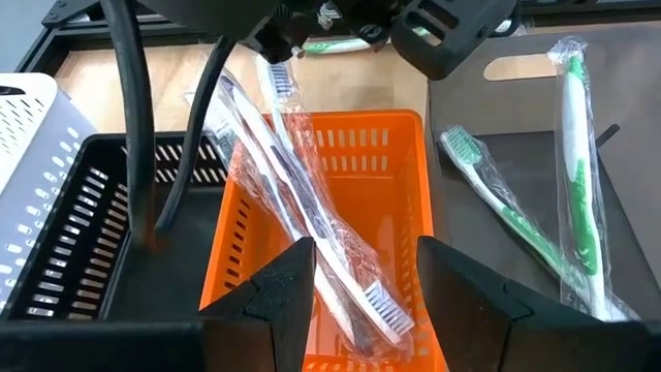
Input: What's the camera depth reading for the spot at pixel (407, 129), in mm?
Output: Roughly 203 mm.
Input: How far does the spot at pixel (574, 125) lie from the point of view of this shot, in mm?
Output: Roughly 174 mm.
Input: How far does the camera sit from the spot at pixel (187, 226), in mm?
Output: Roughly 242 mm.
